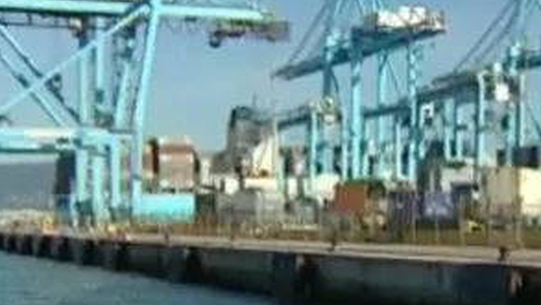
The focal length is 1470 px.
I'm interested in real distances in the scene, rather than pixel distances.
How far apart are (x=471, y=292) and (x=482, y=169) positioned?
38.2 meters

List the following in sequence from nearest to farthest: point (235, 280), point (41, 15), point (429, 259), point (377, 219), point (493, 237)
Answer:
point (429, 259)
point (493, 237)
point (235, 280)
point (377, 219)
point (41, 15)

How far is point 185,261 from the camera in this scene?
52.3 m

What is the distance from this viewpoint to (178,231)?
6824 centimetres

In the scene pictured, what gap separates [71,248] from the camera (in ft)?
238

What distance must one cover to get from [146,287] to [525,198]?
13.9 metres

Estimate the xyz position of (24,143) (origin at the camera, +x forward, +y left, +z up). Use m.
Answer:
(79.68, 13.06, 0.47)

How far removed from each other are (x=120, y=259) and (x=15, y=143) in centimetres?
1816

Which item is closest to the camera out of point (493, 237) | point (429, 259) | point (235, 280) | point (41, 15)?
point (429, 259)

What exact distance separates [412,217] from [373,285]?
16.4 meters

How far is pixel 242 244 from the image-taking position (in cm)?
5261

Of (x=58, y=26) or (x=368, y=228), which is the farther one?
(x=58, y=26)

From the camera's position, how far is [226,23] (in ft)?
248

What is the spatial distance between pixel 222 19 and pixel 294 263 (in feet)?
120

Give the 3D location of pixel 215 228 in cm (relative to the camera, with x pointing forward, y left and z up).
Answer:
(6842, 256, -352)

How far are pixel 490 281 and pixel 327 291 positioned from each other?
10390 mm

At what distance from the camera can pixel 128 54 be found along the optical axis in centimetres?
8056

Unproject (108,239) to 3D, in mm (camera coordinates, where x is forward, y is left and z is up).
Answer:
(67354, 7360, -3957)

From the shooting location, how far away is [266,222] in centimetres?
6980

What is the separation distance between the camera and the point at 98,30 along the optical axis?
7858 centimetres

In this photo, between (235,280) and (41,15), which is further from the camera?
(41,15)

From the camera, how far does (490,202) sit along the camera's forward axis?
5154cm
